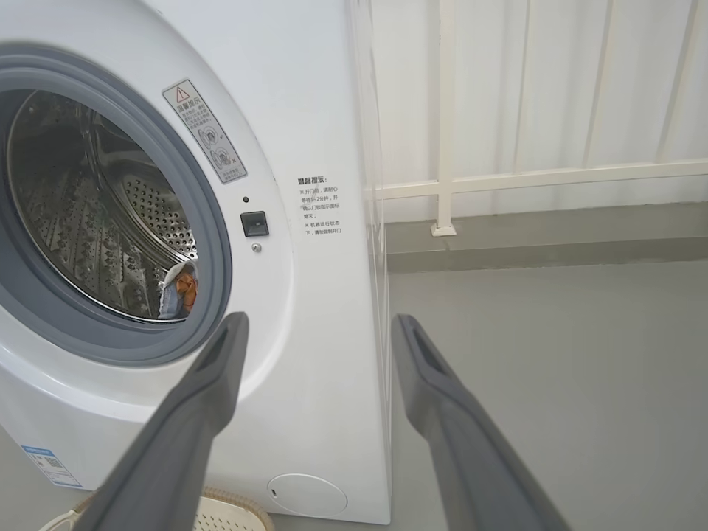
**Question:** If you measured from the camera, would the spot at pixel column 169, row 206 or the basket at column 221, row 509 be closer?
**Answer:** basket at column 221, row 509

**Question:** Not the pixel distance, the real one: how far is the basket at column 221, row 509 from the spot at pixel column 57, row 375? Use millimeters. Number only.
**Answer:** 269

**Question:** Give the depth of the spot at pixel column 349, row 90 relative to the camera. Use millimeters. Number only.
**Answer:** 235

